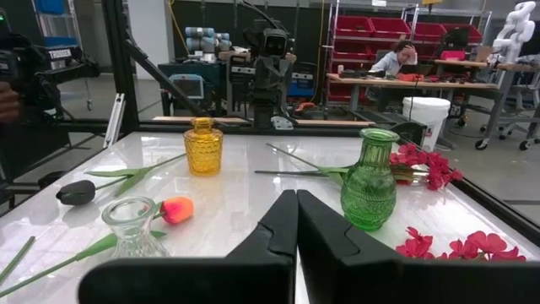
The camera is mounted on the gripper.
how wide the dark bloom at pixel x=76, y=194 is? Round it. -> About 3 cm.
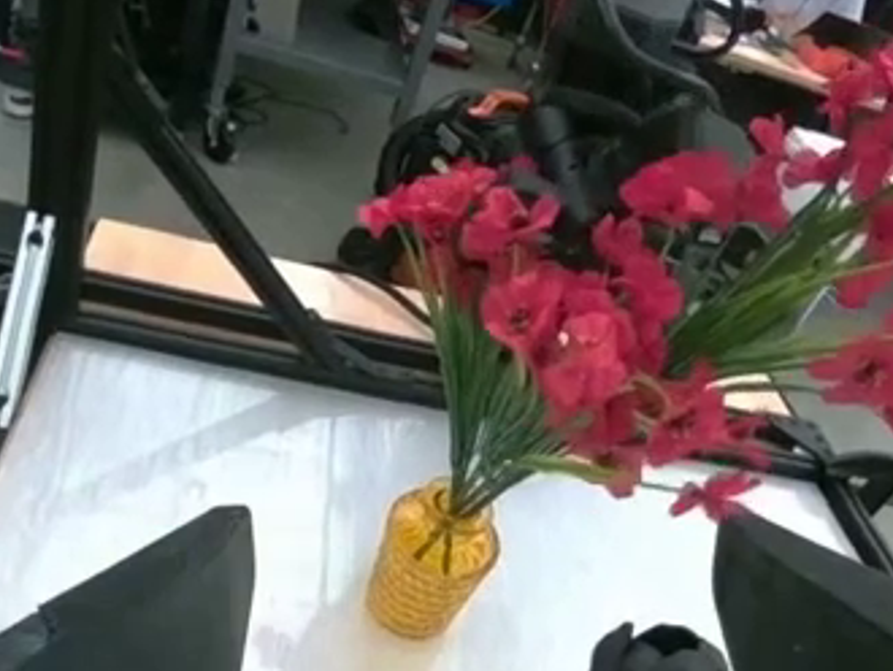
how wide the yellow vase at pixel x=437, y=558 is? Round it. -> About 7 cm.
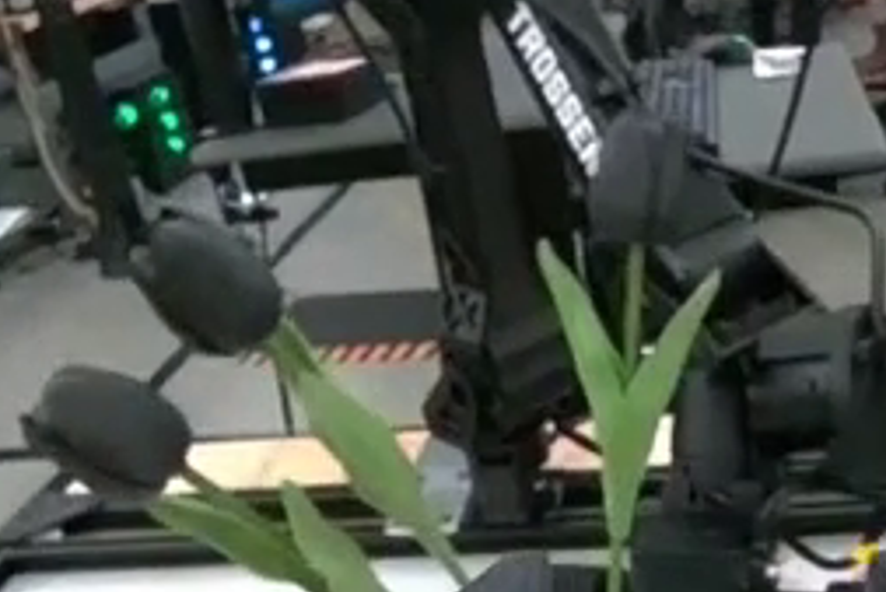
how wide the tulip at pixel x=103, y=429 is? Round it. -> About 4 cm.
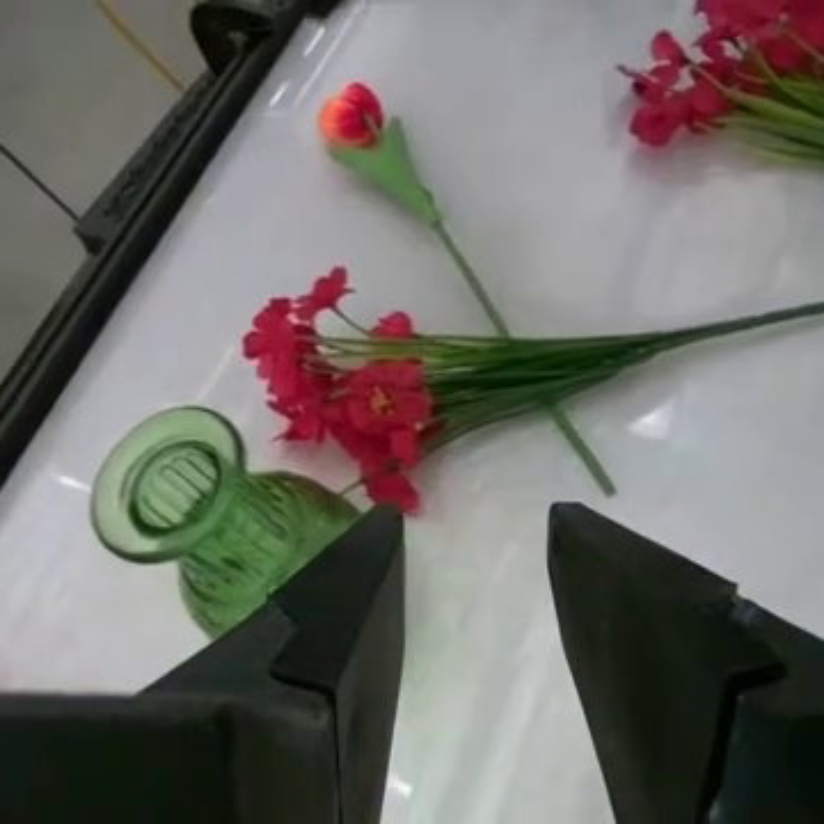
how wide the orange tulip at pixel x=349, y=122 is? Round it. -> About 4 cm.
